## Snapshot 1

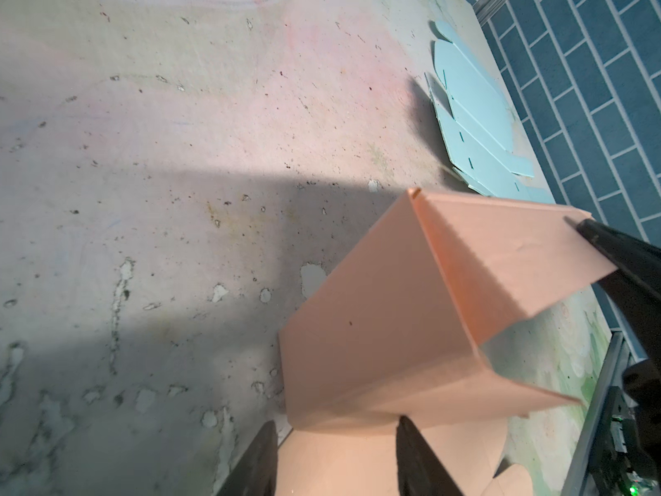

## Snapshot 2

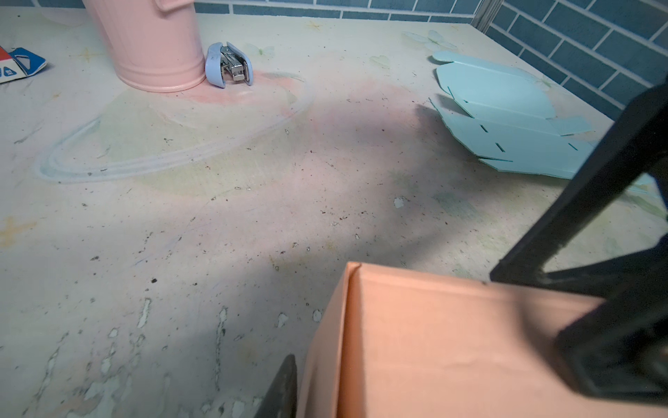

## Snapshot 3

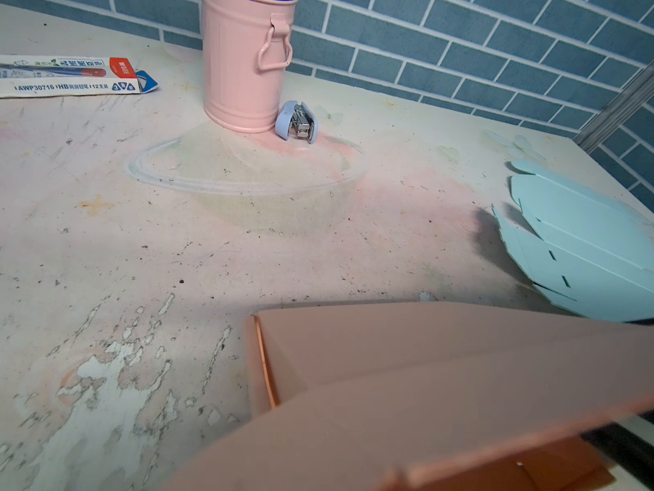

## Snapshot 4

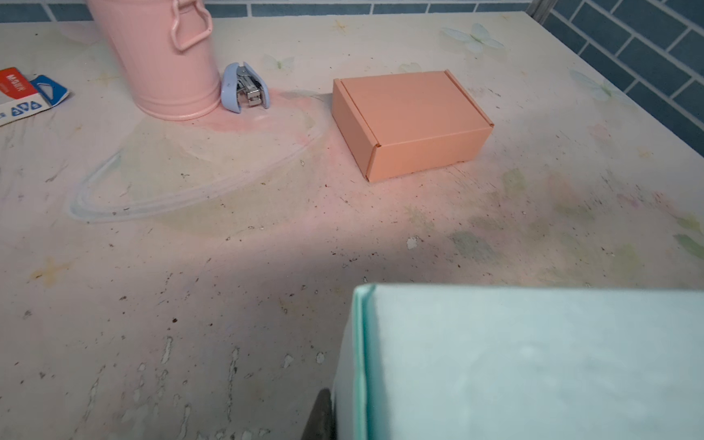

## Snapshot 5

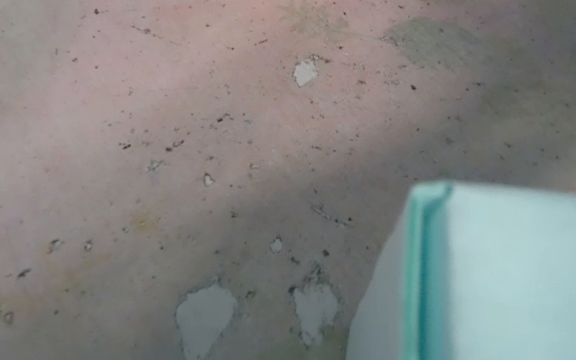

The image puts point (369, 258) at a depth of 14.7 cm.
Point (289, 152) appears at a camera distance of 16.8 cm.
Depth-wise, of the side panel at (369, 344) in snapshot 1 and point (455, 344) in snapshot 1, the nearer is point (455, 344) in snapshot 1.
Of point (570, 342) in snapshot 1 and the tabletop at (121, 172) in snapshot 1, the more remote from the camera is point (570, 342) in snapshot 1.
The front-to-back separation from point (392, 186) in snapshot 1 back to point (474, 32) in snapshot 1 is 34.6 cm.
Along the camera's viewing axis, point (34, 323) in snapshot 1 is 9.7 cm out.
